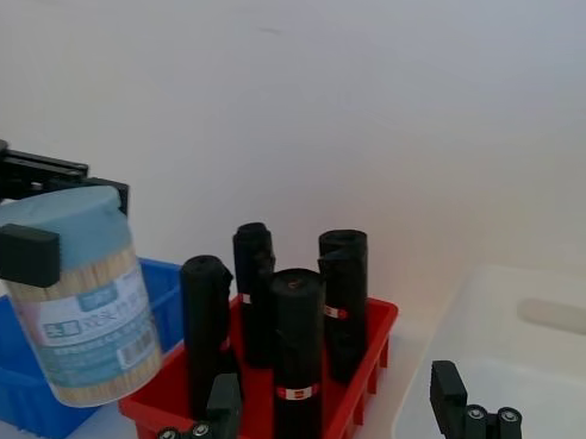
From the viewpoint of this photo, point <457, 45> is 47.6 cm away.
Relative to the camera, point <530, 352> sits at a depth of 47.6 cm.
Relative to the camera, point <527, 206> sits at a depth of 49.0 cm.
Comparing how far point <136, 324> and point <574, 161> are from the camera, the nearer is point <136, 324>.
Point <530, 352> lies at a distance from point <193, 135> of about 50.3 cm.
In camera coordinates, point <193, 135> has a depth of 66.3 cm.
